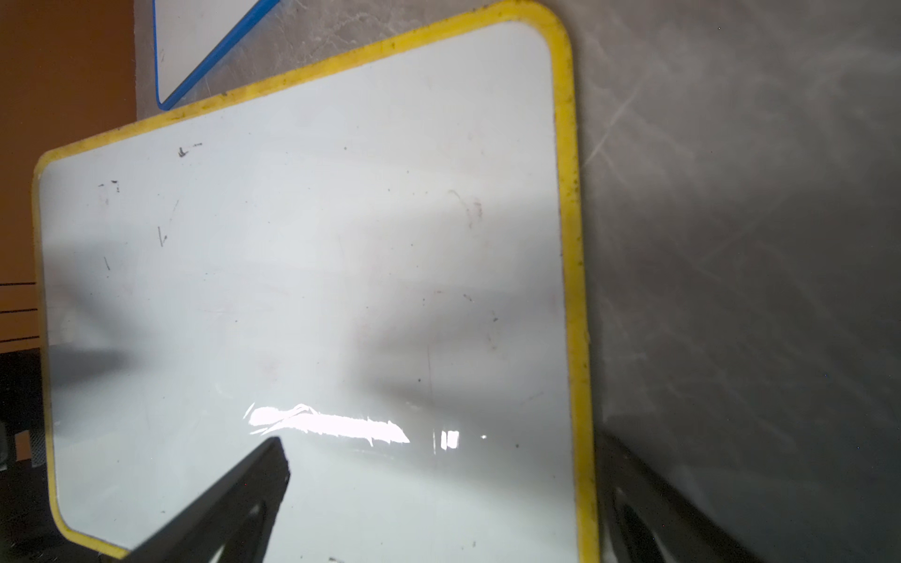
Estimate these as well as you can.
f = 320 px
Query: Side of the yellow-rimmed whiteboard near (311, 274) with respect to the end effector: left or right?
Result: left
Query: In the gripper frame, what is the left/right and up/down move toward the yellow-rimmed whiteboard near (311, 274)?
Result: left by 5.6 cm, up by 2.9 cm
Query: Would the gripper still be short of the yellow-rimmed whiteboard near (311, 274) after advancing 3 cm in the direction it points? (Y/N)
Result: Y
